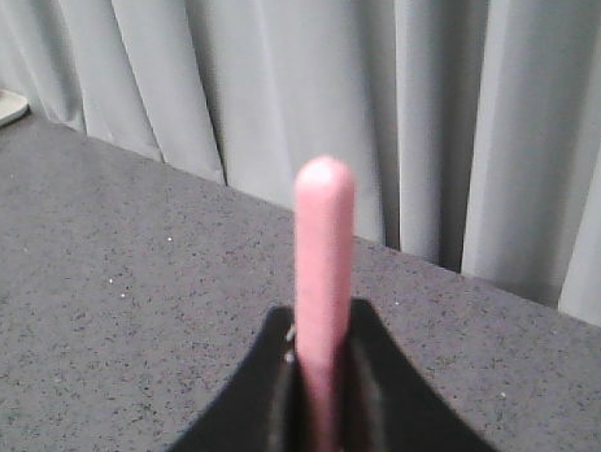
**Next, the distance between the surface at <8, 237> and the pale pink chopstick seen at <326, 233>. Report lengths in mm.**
638 mm

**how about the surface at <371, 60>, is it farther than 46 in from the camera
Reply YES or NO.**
NO

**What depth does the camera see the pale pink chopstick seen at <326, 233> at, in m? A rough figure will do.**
0.09 m

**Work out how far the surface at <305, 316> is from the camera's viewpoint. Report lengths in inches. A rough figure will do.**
4 in

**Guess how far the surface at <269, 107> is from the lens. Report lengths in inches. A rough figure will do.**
24 in

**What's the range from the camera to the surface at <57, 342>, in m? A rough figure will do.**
0.54 m

